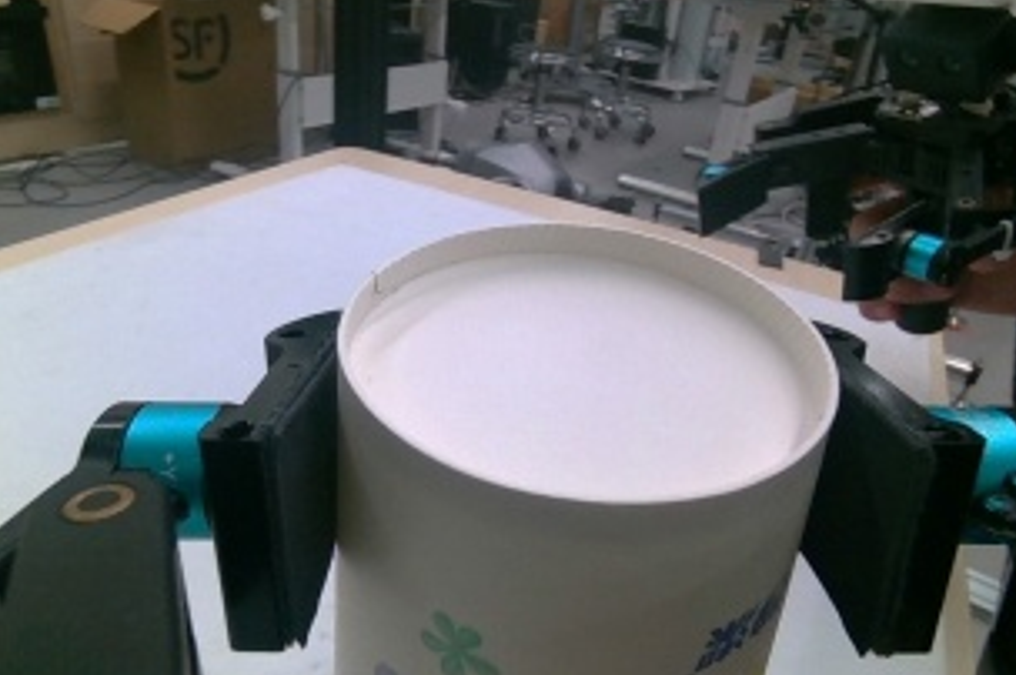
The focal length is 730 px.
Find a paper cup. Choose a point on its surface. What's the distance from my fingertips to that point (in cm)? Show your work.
Where the fingertips would meet: pixel (553, 404), depth ≈ 11.4 cm
Paper cup: pixel (586, 382), depth ≈ 8.7 cm
Forward = object depth - fingertip depth = 8.7 - 11.4 = -2.7 cm
Right of the fingertips ≈ 0.2 cm
Down from the fingertips ≈ -0.4 cm
Total distance = √(forward² + right² + down²) = √((-2.7)² + 0.2² + (-0.4)²) = 2.7 cm
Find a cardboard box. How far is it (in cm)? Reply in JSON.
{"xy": [192, 38], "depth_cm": 233.0}
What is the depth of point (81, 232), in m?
0.480
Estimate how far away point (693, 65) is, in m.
4.876
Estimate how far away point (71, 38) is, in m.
2.453
